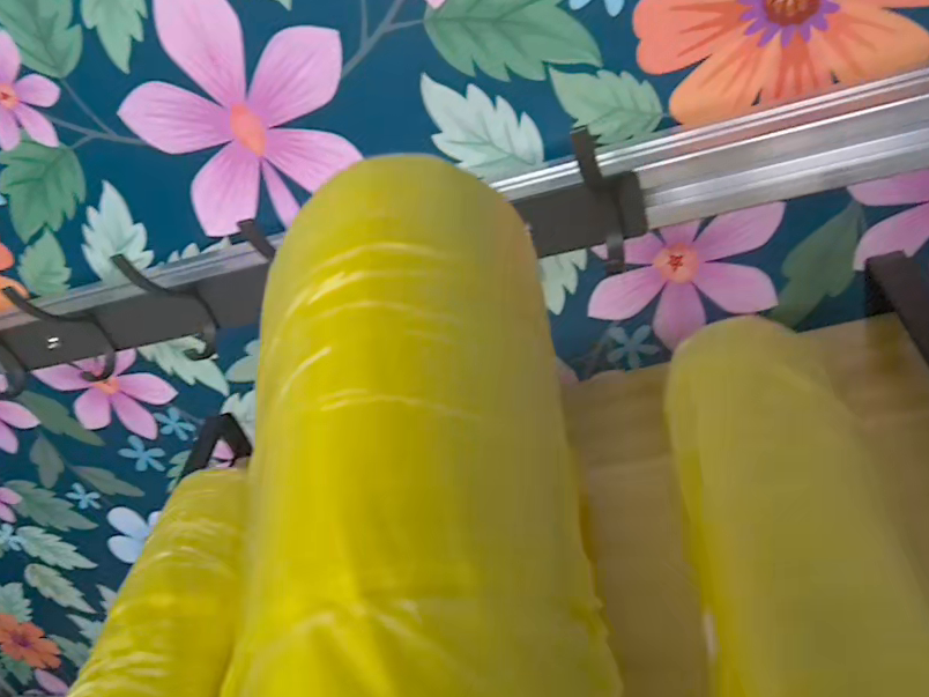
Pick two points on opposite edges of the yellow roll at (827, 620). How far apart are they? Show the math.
Physical size: about 5.1 cm
Opposite edges: (713, 674), (919, 577)
Apparent size = sqrt((919 - 713)^2 + (674 - 577)^2) = 228 px
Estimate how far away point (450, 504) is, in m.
0.089
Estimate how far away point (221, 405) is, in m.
0.527
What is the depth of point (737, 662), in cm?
18.0
